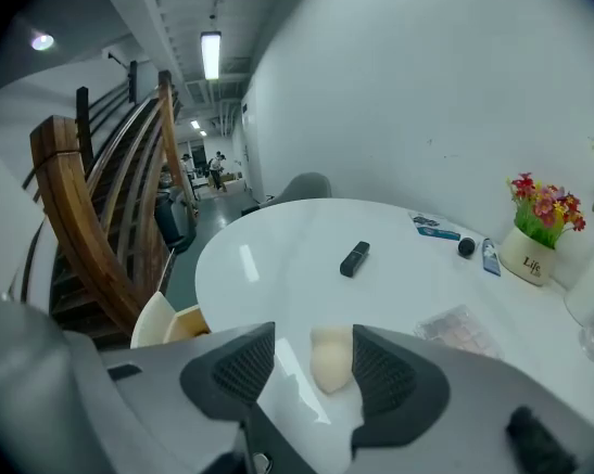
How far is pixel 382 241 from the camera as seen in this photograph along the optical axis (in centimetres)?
30.3

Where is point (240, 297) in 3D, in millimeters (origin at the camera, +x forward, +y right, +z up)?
(210, -77, -81)

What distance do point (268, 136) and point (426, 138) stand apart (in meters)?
1.81

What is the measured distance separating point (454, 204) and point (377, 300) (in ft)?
1.35

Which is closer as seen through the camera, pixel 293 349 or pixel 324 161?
pixel 293 349

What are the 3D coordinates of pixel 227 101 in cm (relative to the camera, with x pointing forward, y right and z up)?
(301.9, -161.6, 303.6)

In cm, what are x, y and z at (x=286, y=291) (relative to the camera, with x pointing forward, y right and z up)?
(21.5, -1.5, -7.3)

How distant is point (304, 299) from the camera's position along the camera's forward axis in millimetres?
199

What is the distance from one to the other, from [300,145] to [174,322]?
1234 mm

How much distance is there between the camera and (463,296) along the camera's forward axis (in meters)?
0.16

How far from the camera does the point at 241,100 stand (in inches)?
113.92

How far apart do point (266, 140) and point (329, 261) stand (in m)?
2.09

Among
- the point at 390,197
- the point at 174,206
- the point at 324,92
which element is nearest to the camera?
the point at 390,197

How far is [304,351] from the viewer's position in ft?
0.46

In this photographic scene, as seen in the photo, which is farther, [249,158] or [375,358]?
[249,158]

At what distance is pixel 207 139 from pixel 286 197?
164.64 inches

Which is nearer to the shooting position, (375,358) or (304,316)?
(375,358)

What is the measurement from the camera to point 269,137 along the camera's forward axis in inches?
68.92

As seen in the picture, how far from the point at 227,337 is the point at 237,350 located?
1.2 cm

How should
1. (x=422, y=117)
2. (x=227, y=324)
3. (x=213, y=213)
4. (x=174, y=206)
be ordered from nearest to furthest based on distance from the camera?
(x=227, y=324) < (x=422, y=117) < (x=174, y=206) < (x=213, y=213)

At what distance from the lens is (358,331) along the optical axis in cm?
9.3

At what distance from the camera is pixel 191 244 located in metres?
1.96

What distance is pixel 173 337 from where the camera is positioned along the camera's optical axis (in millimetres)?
295
